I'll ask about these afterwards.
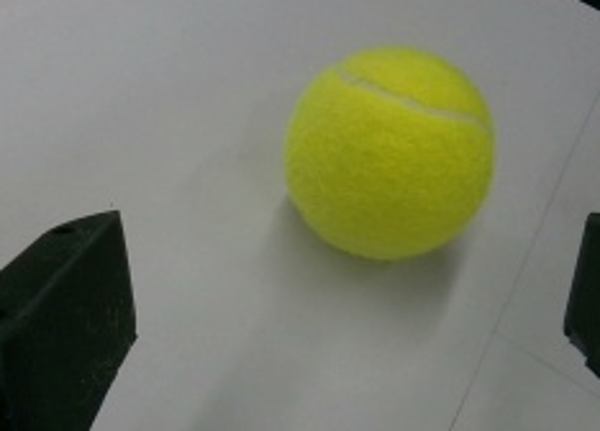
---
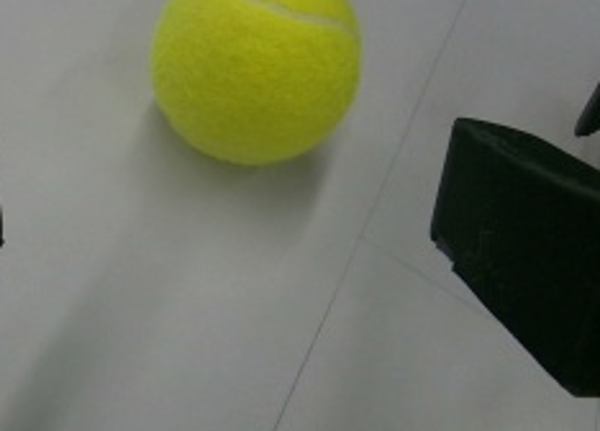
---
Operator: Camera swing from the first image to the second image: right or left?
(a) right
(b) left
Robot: a
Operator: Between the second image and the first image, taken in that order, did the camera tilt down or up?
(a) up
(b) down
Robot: a
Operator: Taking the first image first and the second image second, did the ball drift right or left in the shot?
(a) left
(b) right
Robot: a
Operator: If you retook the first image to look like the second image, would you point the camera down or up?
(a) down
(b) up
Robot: a
